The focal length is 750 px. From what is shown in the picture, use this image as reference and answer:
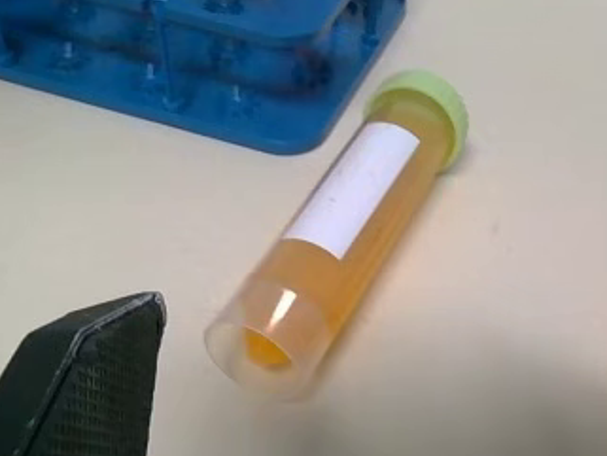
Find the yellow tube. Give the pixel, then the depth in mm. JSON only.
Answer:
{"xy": [343, 231], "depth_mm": 197}

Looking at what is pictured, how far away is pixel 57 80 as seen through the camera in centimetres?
27.3

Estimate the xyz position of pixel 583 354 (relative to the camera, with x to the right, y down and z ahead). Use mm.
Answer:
(76, 34, 196)

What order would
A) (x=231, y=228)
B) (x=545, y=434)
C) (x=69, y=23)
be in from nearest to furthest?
(x=545, y=434) < (x=231, y=228) < (x=69, y=23)

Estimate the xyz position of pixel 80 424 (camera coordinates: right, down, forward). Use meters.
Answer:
(-0.022, 0.019, 0.073)

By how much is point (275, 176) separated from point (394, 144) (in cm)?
4.5

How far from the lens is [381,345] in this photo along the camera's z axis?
196 mm

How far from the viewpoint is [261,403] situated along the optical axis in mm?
182

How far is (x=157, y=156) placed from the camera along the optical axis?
0.255m

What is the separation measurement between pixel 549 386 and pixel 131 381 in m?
0.131

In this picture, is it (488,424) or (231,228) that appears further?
(231,228)

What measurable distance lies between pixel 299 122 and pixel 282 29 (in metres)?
0.033

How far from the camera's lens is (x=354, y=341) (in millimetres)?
196

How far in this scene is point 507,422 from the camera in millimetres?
180

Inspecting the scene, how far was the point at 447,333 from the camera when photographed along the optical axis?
19.9cm

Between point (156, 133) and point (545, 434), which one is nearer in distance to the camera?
point (545, 434)

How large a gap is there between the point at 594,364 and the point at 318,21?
13.5 centimetres

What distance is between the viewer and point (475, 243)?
0.735ft
